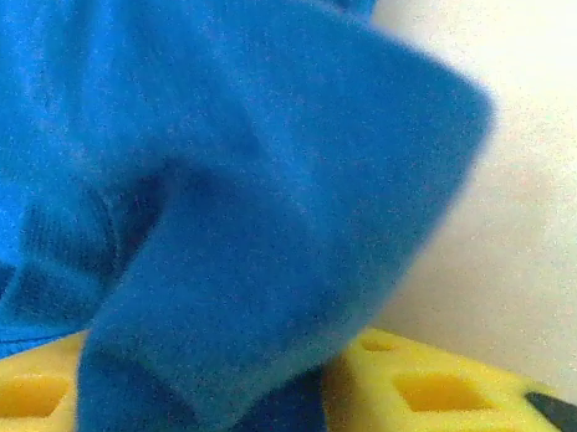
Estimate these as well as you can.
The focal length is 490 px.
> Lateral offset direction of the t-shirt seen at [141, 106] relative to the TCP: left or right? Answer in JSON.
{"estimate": "left"}
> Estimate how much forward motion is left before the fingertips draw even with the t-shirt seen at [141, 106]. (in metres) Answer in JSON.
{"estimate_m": 0.008}
